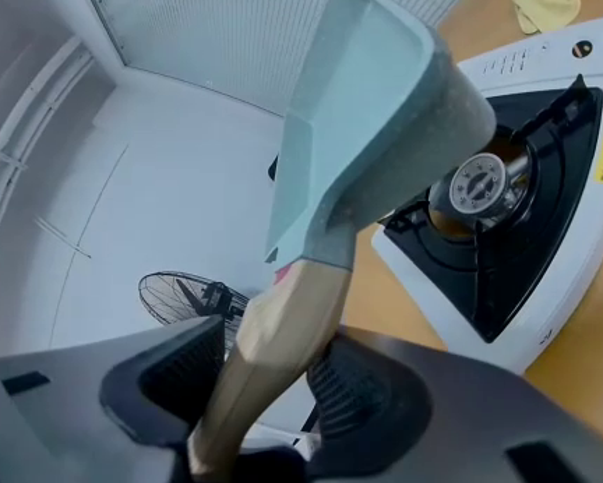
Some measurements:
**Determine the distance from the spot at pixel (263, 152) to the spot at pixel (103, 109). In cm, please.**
About 136 centimeters apart.

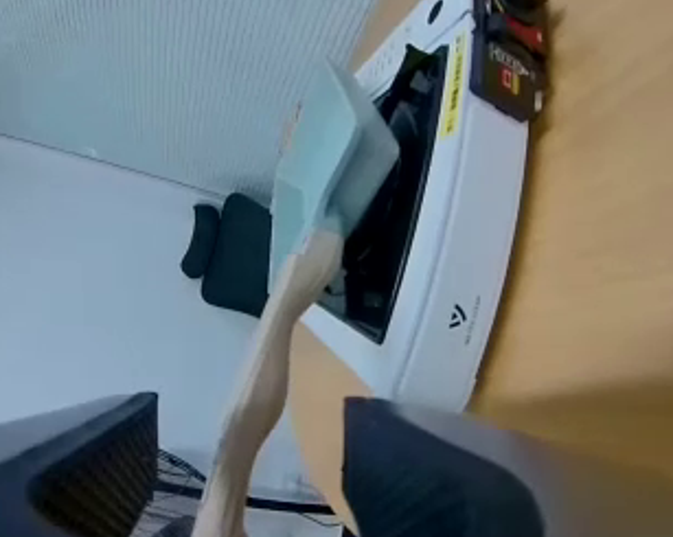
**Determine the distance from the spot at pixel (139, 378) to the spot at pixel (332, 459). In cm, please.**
About 107 centimeters apart.

